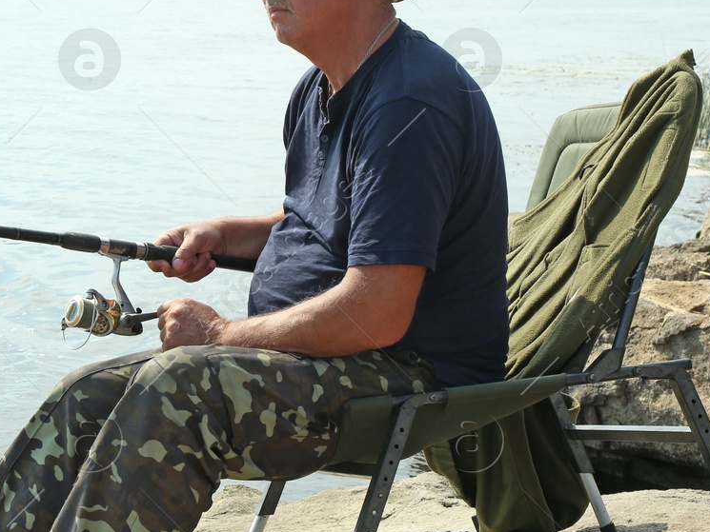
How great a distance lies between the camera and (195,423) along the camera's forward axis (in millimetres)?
2942

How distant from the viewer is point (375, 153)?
3.11 metres

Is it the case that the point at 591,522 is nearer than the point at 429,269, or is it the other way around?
the point at 429,269

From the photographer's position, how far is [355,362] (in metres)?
3.17

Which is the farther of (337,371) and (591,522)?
(591,522)

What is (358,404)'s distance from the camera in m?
3.11

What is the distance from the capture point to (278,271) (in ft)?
11.2

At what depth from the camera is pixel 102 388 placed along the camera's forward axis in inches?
124

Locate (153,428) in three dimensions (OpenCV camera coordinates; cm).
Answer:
(-45, 36, 290)

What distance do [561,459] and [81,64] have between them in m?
25.6

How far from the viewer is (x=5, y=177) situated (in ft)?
45.8

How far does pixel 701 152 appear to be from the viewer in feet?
47.7

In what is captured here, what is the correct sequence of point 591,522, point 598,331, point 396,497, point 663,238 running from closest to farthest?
point 598,331, point 591,522, point 396,497, point 663,238

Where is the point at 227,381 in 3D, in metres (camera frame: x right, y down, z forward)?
(-0.29, 0.26, 2.98)

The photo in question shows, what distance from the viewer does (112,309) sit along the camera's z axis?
353 cm

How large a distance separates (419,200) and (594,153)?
1.10m

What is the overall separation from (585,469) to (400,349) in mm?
910

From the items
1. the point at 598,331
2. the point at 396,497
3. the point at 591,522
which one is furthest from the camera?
the point at 396,497

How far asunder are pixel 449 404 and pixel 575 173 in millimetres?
1168

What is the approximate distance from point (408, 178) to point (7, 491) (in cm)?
122

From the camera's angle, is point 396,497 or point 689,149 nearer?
point 689,149

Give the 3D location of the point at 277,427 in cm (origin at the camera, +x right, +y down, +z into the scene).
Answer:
(-18, 37, 302)

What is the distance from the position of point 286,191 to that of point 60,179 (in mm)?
10738
